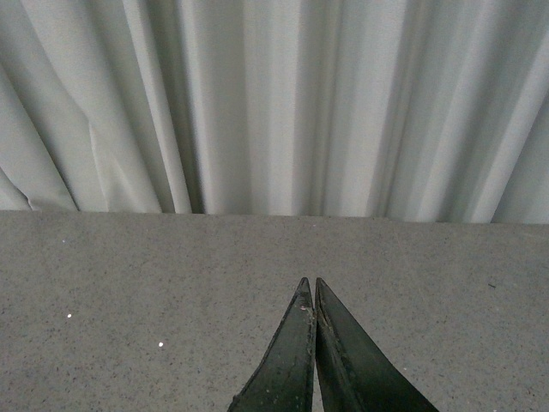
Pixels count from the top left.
Between pixel (463, 47) and pixel (310, 137), how far is it? (in mm)
Answer:
246
How far into the scene is pixel (310, 137), counting from the camera? (in mm)
Answer:
564
How far away does pixel (183, 260) sit from the point where this was shot? (in mm)
Answer:
509
Range to pixel (301, 355)? (in mm)
Answer:
68
